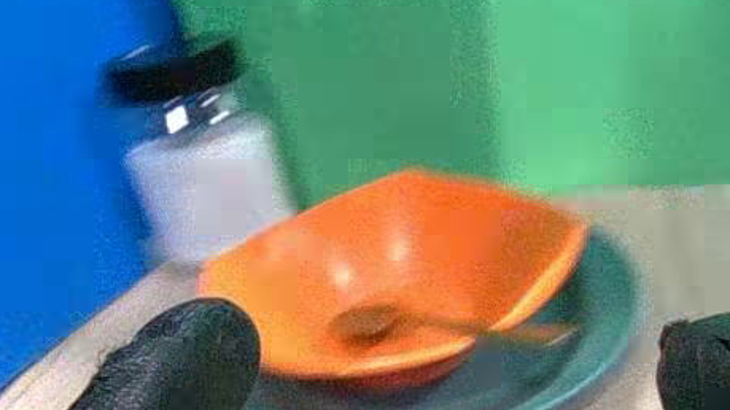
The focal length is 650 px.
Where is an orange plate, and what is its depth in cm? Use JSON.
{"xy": [425, 242], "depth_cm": 38.3}
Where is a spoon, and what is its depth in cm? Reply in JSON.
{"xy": [365, 321], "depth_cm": 35.8}
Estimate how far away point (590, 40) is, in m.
0.430
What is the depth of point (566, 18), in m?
0.427
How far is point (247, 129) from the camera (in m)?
0.452
